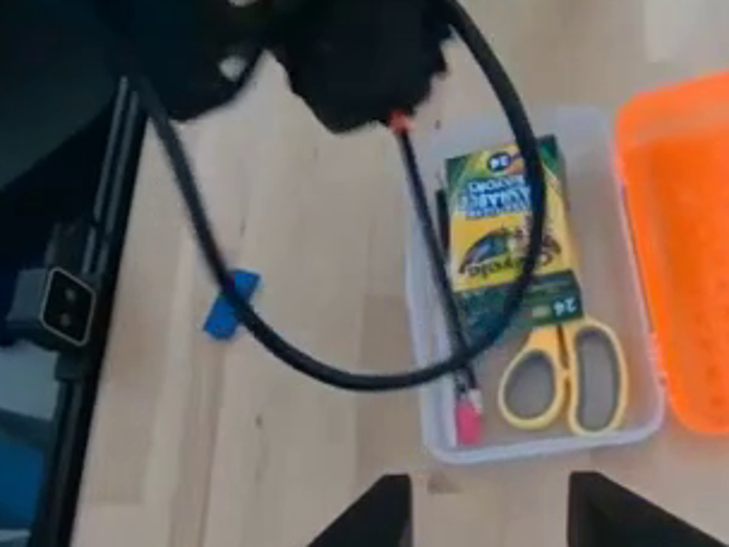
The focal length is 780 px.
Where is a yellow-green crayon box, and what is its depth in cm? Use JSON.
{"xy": [487, 185], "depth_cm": 47.3}
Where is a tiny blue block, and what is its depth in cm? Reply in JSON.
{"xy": [217, 329], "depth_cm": 52.0}
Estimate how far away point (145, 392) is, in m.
0.52
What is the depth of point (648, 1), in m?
0.54
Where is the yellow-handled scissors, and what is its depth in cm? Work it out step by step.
Pixel: (567, 370)
Edges: (502, 376), (627, 376)
Size in the image = 627 - 502 = 125 px
Real size: about 7.2 cm
Depth = focal length * real size / size in the image = 780 * 7.2 / 125 = 44.9 cm
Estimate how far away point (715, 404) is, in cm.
43.2
